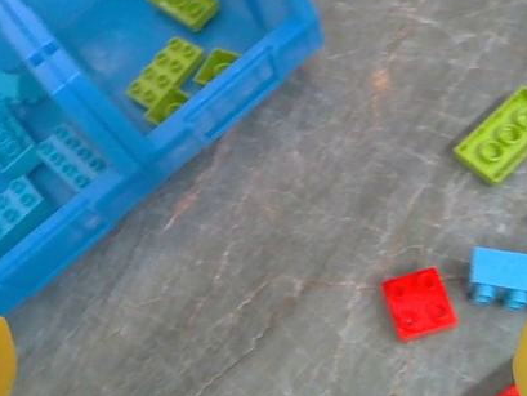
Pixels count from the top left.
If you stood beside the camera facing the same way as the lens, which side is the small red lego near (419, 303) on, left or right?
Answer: right
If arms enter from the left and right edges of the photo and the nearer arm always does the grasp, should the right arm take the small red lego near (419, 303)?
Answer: yes
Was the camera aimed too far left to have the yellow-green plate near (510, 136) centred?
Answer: yes
